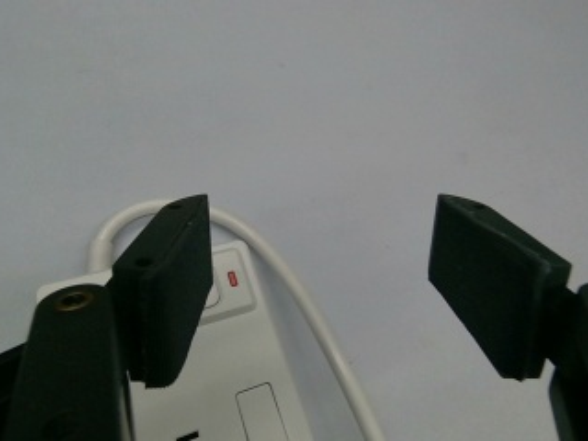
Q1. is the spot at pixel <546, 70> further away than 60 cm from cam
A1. No.

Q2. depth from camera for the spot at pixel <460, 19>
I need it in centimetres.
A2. 35.1

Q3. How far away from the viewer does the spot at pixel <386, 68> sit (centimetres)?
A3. 29.7

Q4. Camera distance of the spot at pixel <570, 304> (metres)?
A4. 0.073

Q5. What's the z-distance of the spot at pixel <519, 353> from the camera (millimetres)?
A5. 78

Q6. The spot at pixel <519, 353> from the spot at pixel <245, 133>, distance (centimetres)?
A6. 19.5

